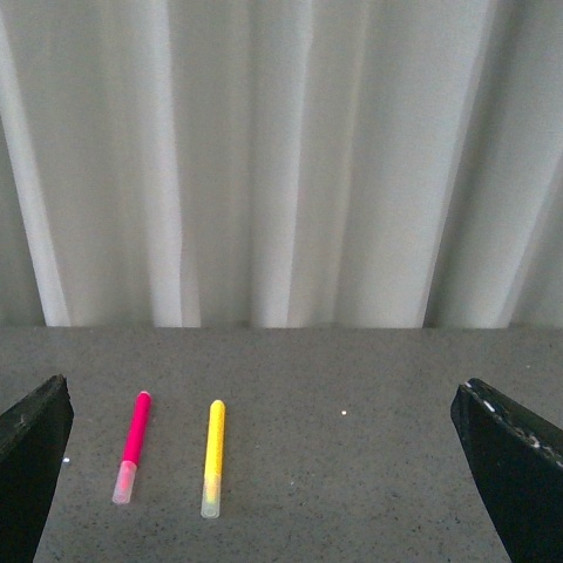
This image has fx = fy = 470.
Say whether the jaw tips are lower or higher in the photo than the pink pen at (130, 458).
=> The jaw tips are higher in the photo.
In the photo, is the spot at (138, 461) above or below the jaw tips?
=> In the photo, the spot at (138, 461) is below the jaw tips.
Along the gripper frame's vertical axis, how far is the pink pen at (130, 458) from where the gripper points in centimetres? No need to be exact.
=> The gripper's vertical error to the pink pen at (130, 458), expressed in its own frame, is 29 centimeters down.
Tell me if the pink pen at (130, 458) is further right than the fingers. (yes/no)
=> No
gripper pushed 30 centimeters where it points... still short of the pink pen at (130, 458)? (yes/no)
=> No
